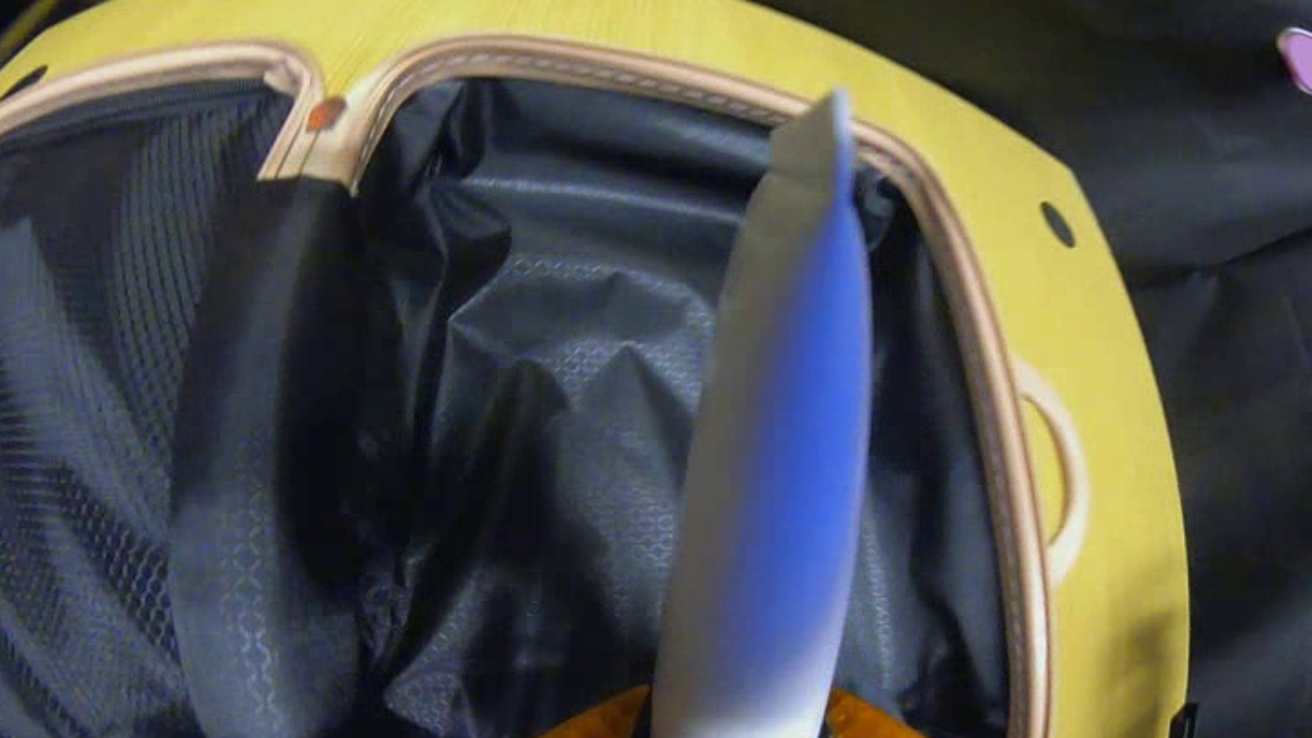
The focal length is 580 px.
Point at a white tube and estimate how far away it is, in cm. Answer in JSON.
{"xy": [773, 483], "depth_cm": 8.5}
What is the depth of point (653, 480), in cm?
19.1
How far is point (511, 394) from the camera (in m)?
0.170
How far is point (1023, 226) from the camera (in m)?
0.400
